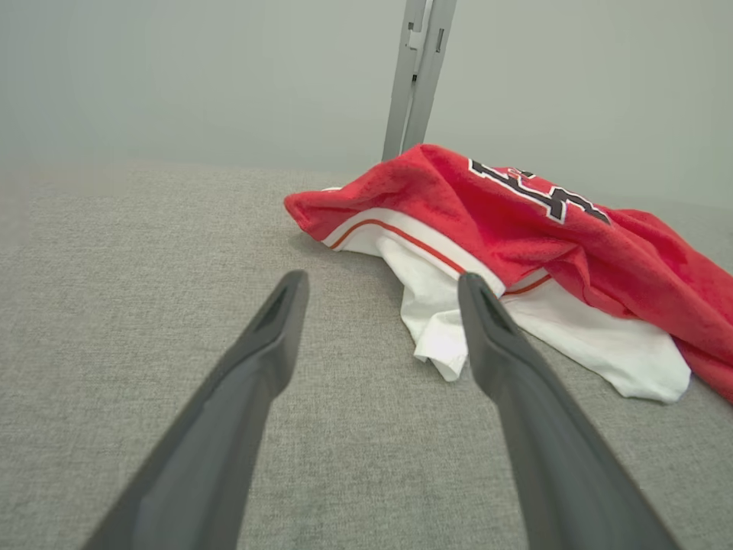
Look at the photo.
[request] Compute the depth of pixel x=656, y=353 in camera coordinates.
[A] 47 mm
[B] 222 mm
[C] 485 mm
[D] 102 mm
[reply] [B]
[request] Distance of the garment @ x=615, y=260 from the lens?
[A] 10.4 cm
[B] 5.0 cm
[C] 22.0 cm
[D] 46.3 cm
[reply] [C]
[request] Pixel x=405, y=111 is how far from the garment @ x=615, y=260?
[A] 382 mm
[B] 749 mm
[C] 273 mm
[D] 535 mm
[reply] [D]
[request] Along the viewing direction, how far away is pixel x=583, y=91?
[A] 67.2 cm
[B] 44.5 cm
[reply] [A]
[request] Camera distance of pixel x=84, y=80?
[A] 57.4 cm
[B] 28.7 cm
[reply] [A]
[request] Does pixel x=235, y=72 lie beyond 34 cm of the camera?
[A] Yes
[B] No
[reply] [A]
